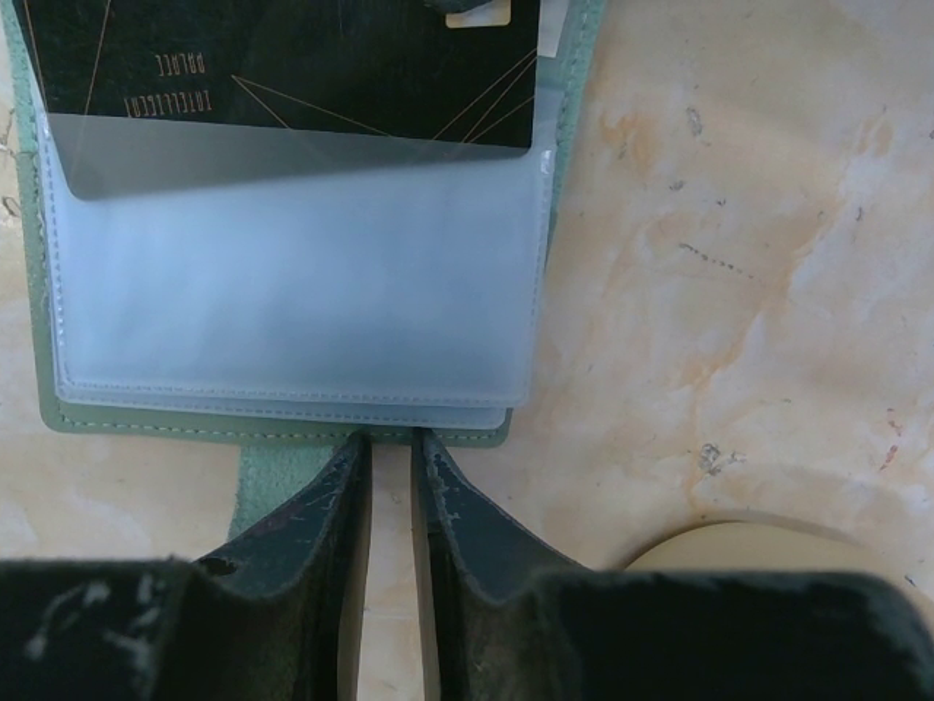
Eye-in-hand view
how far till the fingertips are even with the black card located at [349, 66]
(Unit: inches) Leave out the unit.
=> 1.2
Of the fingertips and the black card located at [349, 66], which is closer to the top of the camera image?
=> the black card located at [349, 66]
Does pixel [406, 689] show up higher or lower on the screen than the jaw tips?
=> lower
